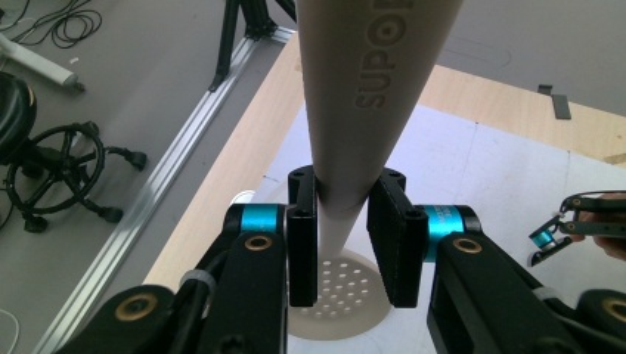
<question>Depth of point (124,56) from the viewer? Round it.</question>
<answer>It's about 142 centimeters away.</answer>
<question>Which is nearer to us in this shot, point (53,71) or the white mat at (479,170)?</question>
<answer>That's the white mat at (479,170).</answer>
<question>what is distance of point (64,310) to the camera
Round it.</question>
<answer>100 centimeters or so.</answer>
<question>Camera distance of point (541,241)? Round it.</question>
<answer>I'd say 28 centimeters.</answer>
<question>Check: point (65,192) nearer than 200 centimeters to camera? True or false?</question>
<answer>true</answer>
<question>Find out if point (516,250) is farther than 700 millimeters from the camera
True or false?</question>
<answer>false</answer>
